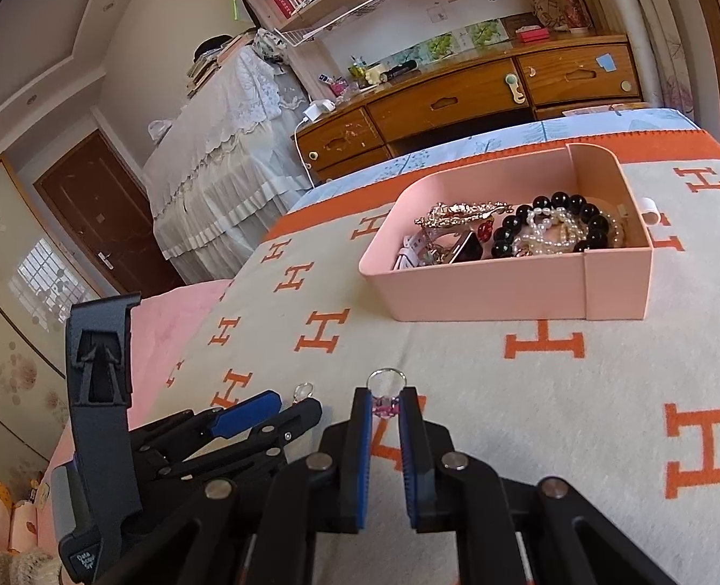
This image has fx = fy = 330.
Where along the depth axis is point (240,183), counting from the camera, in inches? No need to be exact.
52 inches

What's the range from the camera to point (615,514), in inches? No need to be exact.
3 inches

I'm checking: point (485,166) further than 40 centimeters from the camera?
no

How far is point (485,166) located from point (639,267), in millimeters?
162 millimeters

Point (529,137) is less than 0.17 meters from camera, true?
no

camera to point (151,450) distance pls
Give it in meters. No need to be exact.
0.14 meters

